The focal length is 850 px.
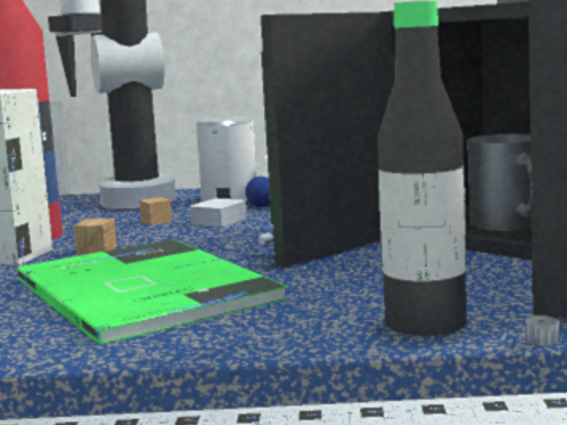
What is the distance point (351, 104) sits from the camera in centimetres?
82.1

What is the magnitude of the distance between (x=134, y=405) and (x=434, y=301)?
213 mm

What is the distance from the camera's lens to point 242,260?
2.742 feet

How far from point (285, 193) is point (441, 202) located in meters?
0.23

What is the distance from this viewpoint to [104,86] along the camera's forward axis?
109.7cm

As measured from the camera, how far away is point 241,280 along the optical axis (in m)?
0.72

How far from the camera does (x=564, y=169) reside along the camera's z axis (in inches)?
23.26

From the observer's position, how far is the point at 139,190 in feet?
3.65

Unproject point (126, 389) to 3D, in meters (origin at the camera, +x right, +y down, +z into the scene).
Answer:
(-0.102, 0.116, 0.574)

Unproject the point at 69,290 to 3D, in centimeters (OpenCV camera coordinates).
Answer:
(-17.8, 6.5, 72.9)

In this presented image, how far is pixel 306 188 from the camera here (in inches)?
31.36

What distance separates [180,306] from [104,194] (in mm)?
498

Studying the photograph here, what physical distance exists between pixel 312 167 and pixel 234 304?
0.18m

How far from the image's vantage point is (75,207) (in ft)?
3.82
